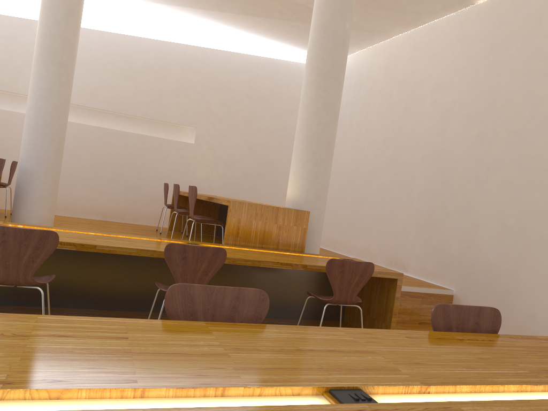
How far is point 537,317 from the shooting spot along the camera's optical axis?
4.04 m

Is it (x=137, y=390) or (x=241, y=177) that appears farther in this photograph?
(x=241, y=177)

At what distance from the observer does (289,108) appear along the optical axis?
8.11 m

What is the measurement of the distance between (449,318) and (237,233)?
7.64 ft

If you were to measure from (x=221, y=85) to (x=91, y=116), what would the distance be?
2.07 metres

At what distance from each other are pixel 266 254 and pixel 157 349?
253 centimetres

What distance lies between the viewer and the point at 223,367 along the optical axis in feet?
3.86

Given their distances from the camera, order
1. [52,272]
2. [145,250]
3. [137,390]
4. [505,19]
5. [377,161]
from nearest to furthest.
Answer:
[137,390]
[145,250]
[52,272]
[505,19]
[377,161]

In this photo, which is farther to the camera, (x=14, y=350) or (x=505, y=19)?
(x=505, y=19)

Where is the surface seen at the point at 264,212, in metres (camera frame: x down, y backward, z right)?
(0.06, -4.18, -0.08)

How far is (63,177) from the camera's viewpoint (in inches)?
273

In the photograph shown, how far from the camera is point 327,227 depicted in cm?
776

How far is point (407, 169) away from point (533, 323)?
8.12 feet

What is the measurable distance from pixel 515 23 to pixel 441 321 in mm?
3866

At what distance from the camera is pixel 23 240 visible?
101 inches

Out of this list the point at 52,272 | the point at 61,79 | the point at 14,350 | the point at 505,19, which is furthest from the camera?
the point at 61,79

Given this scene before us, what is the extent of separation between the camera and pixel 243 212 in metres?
4.11

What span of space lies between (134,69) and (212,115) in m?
1.35

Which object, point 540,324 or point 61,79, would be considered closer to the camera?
point 540,324

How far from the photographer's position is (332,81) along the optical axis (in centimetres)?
480

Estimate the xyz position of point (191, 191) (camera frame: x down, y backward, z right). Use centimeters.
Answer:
(-14, -455, -79)

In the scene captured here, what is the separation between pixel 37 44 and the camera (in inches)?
201

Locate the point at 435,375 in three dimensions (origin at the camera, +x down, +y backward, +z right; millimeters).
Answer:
(484, -1348, 460)
